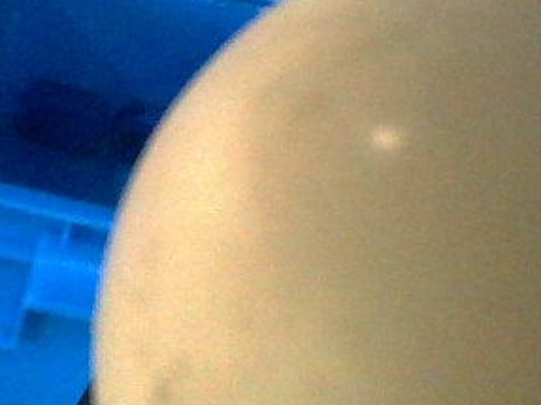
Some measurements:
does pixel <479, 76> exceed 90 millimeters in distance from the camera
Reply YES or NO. NO
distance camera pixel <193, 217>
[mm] 69 millimeters.
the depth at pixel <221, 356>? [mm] It's about 65 millimeters away.
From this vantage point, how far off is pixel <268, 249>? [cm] Its depth is about 6.3 centimeters.
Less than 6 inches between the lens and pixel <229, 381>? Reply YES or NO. YES
